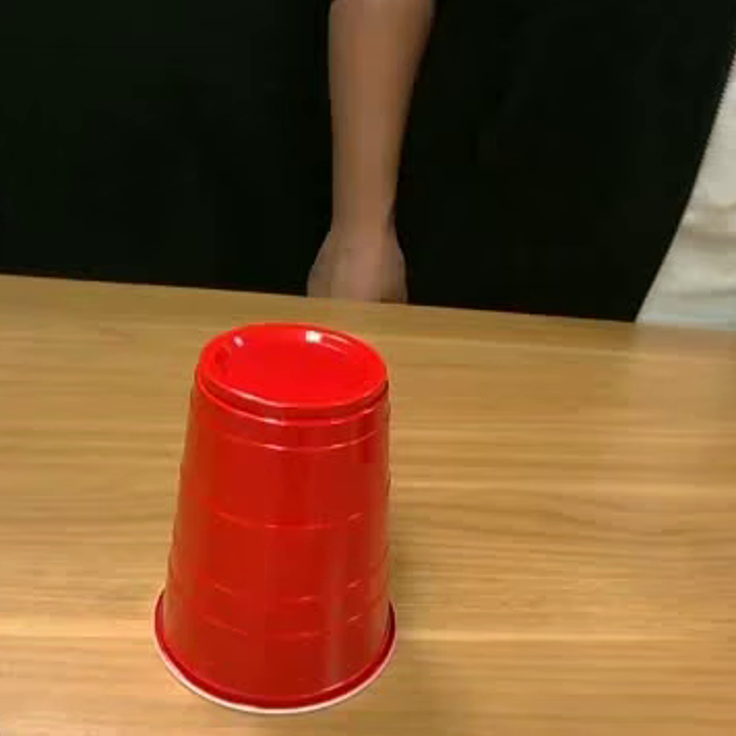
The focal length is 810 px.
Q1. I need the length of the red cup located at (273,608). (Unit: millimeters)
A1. ~133 mm

